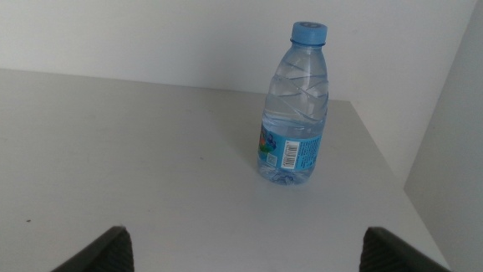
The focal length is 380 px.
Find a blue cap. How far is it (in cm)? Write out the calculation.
Pixel: (309, 32)
Endpoints: (293, 31), (325, 36)
Size in the image = sqrt((325 - 293)**2 + (36 - 31)**2) = 32 px
Physical size ~ 3.0 cm
Depth = focal length * physical size / size in the image = 380 * 3.0 / 32 = 35.6 cm
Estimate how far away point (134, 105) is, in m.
0.556
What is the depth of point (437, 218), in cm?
61.8
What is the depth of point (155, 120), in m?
0.523
